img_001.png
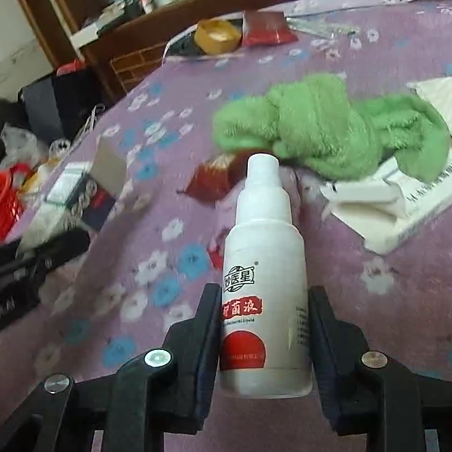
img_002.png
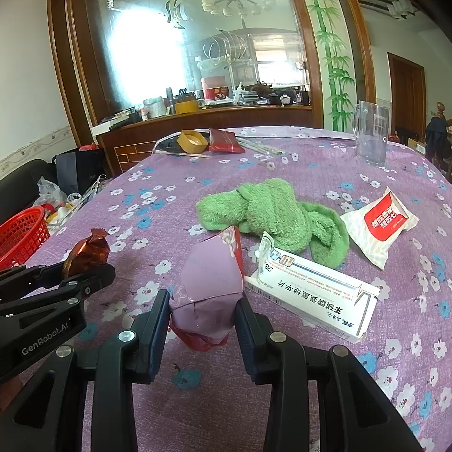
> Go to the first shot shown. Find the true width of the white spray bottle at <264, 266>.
approximately 0.03 m
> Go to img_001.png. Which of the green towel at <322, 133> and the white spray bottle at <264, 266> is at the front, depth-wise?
the white spray bottle
